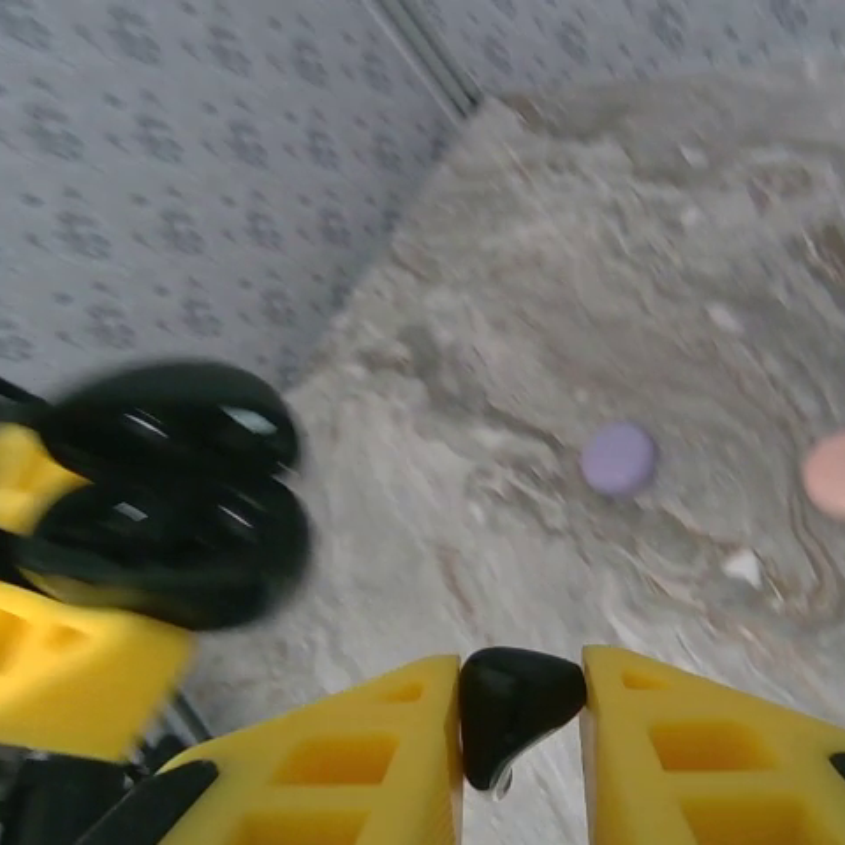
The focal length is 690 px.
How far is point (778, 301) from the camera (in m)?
0.459
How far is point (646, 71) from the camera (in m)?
0.687
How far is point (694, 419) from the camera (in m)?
0.451
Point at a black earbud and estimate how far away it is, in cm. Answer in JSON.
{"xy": [516, 692], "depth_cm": 8.4}
